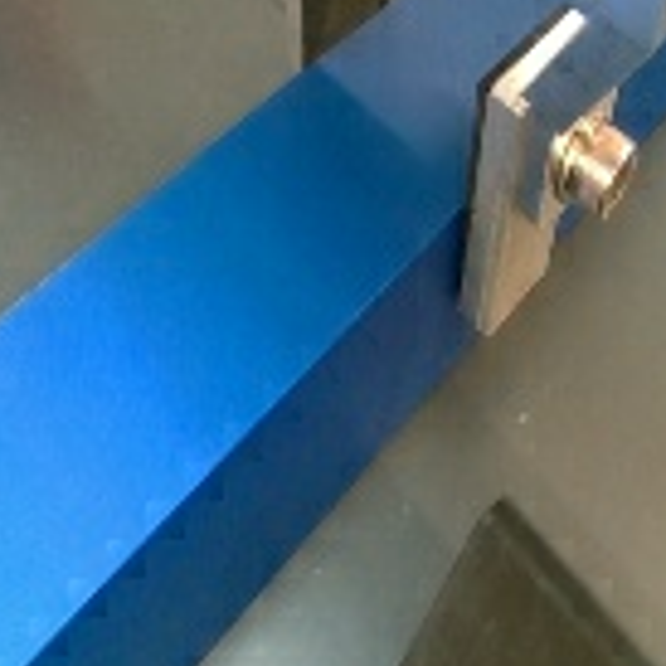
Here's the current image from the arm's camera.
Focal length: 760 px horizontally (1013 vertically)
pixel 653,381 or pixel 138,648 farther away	pixel 653,381
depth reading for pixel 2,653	8.9 cm
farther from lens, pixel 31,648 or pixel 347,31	pixel 347,31
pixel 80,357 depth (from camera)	10.8 cm
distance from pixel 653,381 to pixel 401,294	6.6 cm
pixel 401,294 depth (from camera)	11.8 cm
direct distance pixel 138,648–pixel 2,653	2.2 cm
